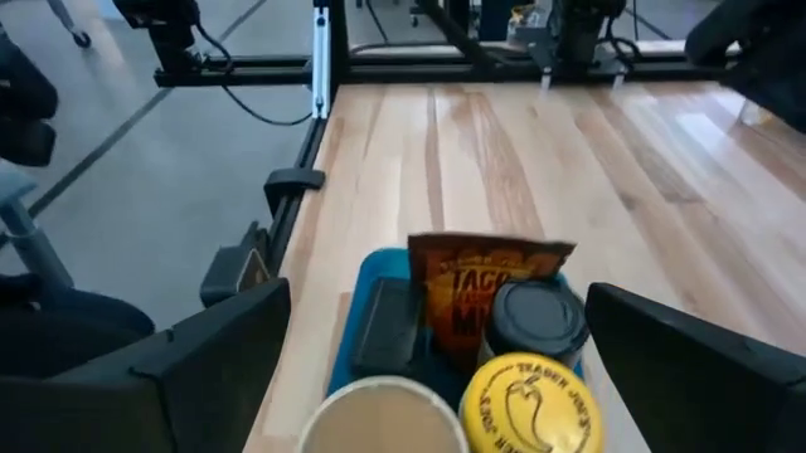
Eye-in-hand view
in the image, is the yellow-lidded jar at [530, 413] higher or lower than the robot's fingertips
Lower.
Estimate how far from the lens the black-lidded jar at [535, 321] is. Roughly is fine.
18 cm.
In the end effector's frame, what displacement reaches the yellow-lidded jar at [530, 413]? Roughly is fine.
Right by 3 cm / down by 5 cm / forward by 1 cm.
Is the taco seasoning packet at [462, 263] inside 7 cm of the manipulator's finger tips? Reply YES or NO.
NO.
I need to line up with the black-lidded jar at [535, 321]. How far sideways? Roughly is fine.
Right by 5 cm.
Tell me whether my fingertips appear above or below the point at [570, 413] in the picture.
Above.
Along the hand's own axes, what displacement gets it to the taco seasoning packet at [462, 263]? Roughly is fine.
Right by 2 cm / down by 4 cm / forward by 10 cm.
